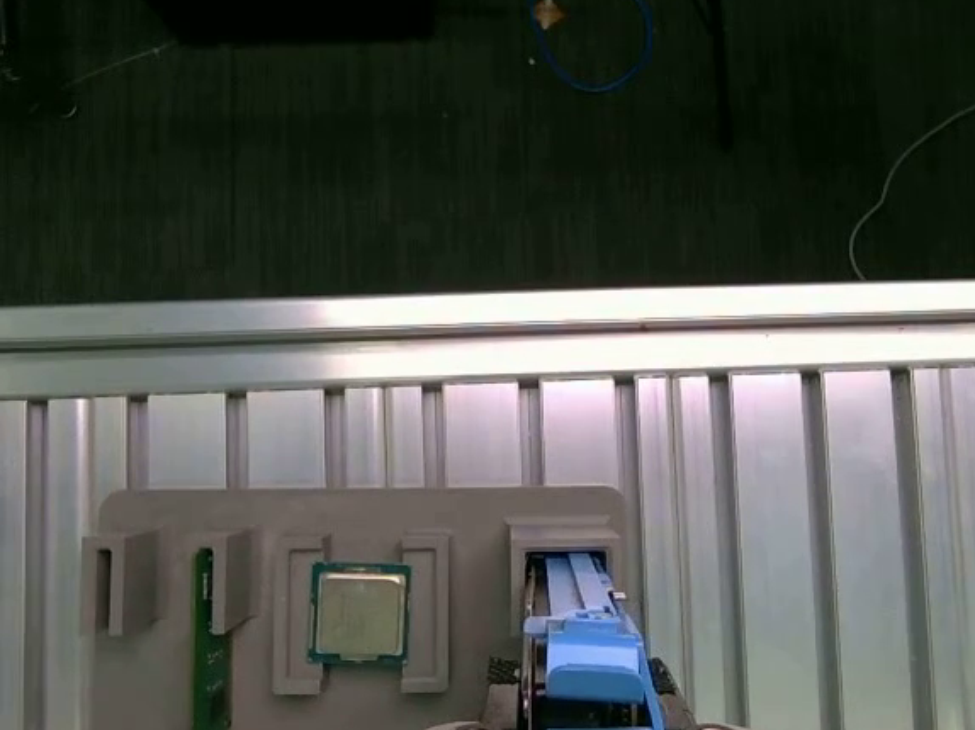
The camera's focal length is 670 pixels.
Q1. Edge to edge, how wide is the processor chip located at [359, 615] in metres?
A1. Approximately 0.035 metres.

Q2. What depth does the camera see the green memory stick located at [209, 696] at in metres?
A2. About 0.242 metres.

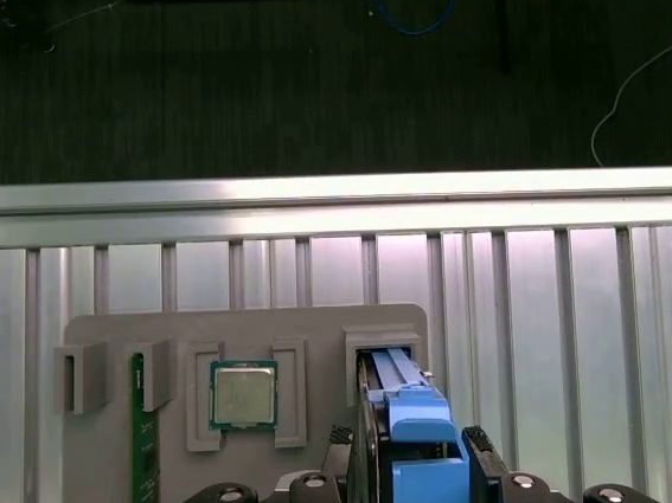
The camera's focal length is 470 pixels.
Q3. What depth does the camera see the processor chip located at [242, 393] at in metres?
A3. About 0.254 metres.

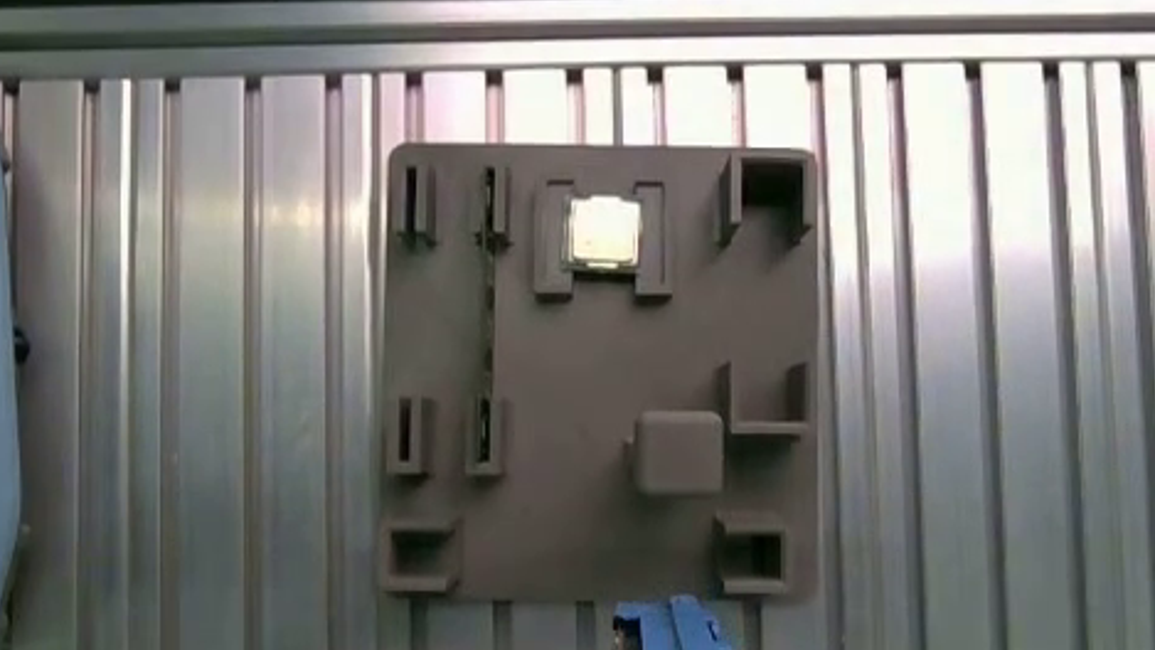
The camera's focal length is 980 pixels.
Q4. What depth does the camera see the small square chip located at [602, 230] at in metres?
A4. About 0.452 metres.

